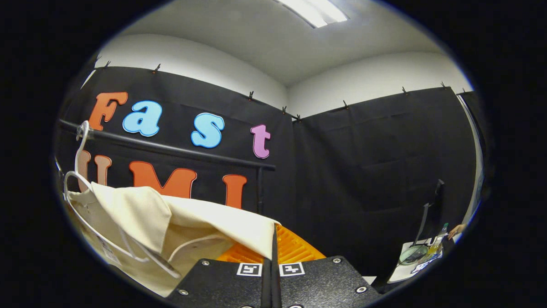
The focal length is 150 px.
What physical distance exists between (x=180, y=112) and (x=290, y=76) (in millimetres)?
2561

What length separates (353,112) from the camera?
115.0 cm

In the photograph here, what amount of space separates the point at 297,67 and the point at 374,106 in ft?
6.513

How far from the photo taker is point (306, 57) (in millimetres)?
2050

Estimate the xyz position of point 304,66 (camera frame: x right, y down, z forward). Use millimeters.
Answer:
(602, -1883, 2272)

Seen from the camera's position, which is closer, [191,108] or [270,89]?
[191,108]

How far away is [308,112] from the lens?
215.5 cm

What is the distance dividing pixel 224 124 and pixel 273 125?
0.503 m

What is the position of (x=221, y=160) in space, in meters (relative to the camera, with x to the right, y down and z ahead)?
(-0.108, 0.015, 0.289)

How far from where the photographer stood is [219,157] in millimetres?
284

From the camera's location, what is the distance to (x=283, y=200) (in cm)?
115.6

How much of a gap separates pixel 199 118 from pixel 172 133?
216 millimetres

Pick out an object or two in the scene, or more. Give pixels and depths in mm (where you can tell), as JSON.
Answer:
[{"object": "hanger", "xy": [73, 171]}, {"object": "black rail", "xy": [172, 149], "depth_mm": 213}, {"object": "small table", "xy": [399, 273]}]

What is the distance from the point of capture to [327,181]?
112.7cm

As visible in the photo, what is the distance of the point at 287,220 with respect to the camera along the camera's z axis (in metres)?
1.120

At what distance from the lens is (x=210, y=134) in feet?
2.868

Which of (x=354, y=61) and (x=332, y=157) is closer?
(x=332, y=157)

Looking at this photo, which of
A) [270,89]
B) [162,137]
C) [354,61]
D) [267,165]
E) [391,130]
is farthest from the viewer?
[270,89]
